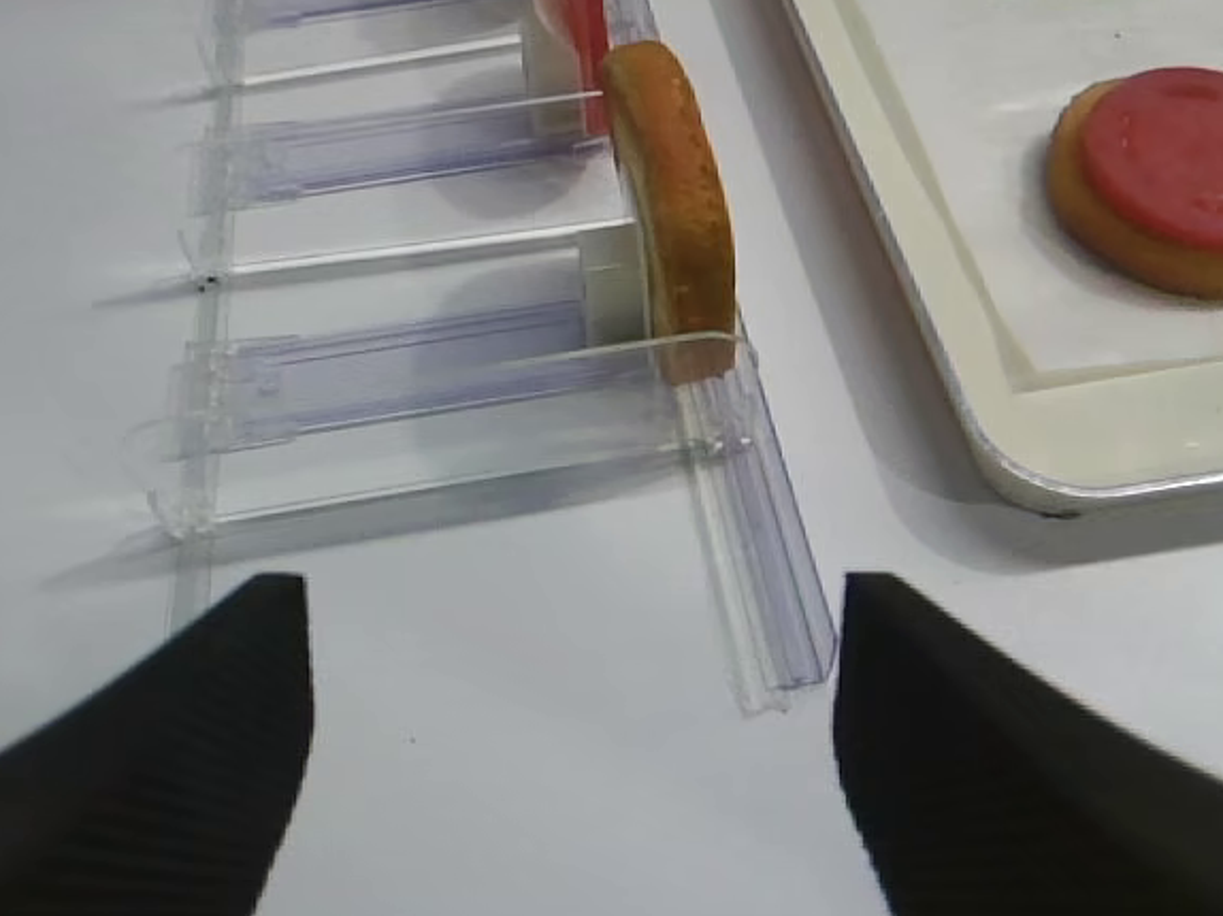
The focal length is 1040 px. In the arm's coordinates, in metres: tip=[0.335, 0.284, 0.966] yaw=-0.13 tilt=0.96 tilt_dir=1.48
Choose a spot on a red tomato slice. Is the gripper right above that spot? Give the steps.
Red tomato slice: pixel (1168, 135)
Spot straight below the gripper: (606, 888)
Offset right in the image ~ 0.196 m
Offset up in the image ~ 0.226 m
Image right, in the arm's axes = (cos(yaw), sin(yaw)) = (cos(-0.13), sin(-0.13)) = (0.992, -0.130)
Image up, in the arm's axes = (-sin(yaw), cos(yaw)) = (0.130, 0.992)
Move = offset right * image right + offset up * image up = 0.196 * (0.992, -0.130) + 0.226 * (0.130, 0.992) = (0.224, 0.199) m
Target = tip + move = (0.335, 0.284) + (0.224, 0.199) = (0.559, 0.483) m
Distance to move = sqrt(0.224**2 + 0.199**2) = 0.300 m
Lined up (within 0.02 m)? 0.300 >= 0.02, so no
